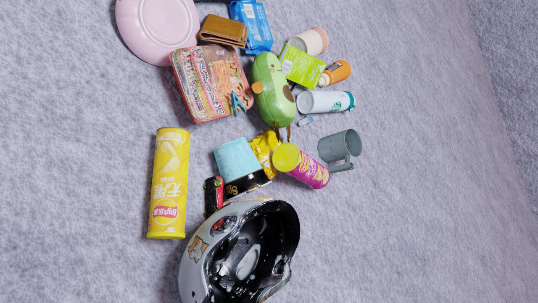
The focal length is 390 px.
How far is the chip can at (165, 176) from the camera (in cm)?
75.5
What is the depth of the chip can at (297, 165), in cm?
97.4
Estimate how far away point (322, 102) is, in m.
1.127
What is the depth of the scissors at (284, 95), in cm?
106.4
